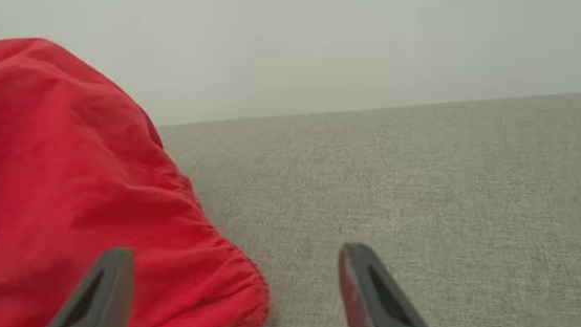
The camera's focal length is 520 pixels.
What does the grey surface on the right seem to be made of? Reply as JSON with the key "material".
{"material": "fabric"}
What's the depth of the red garment @ x=3, y=189 in this frame? Tell me briefly.
17.9 cm.
Find the distance between the spot at x=557, y=74 and the spot at x=34, y=100. Tell me briefly.
That's roughly 48.4 cm.
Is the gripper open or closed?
Open
Tell me how far it is between the spot at x=148, y=256 and the red garment @ x=3, y=189. Tell me briefly.
I'd say 5.9 cm.
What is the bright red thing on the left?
A piece of cloth, perhaps a garment
